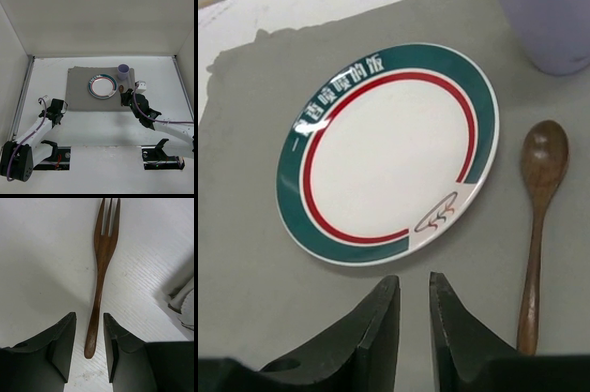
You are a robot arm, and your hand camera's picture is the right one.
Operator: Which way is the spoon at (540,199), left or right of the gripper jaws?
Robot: right
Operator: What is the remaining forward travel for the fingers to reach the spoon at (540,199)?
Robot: 11.3 cm
